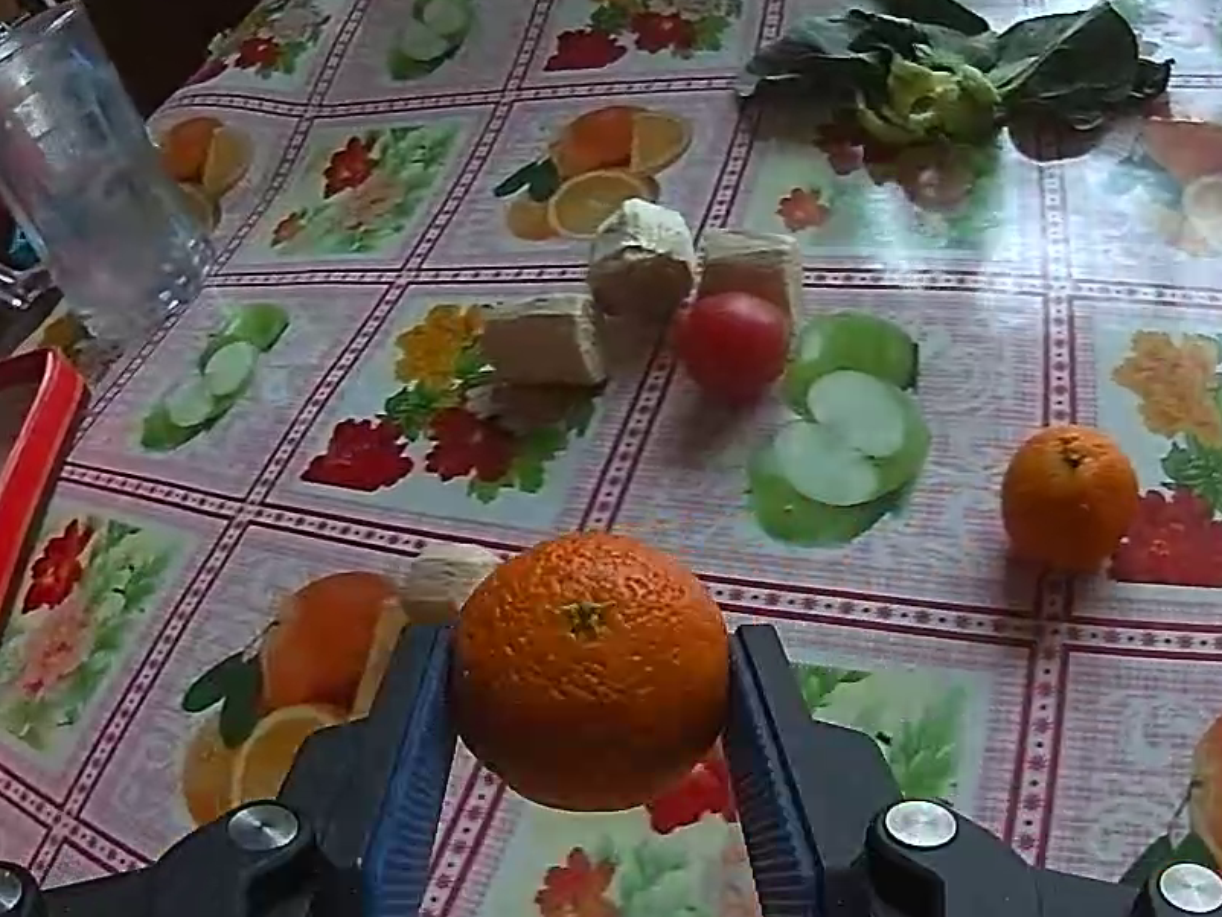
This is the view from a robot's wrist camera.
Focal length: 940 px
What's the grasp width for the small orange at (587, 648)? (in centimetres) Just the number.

3.3

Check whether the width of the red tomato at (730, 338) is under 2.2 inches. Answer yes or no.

yes

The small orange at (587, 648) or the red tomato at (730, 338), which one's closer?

small orange

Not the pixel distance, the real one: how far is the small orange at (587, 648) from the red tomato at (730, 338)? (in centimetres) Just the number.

17.0

